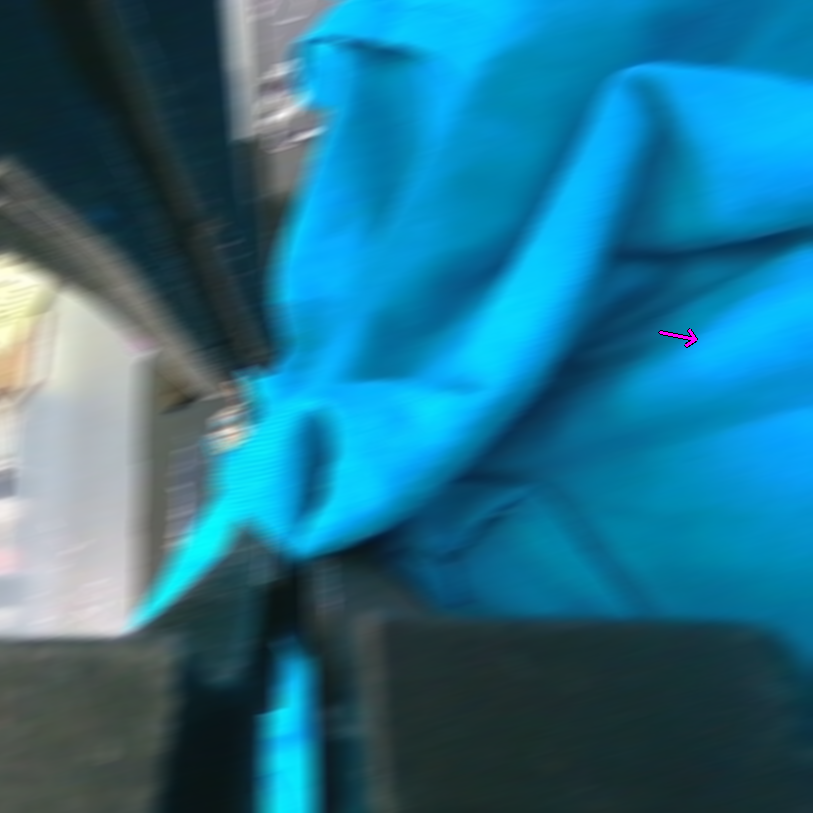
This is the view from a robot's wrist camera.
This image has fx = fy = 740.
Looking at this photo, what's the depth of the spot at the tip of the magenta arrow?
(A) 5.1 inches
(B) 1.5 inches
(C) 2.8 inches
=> A
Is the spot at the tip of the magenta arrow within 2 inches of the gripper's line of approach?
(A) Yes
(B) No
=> B
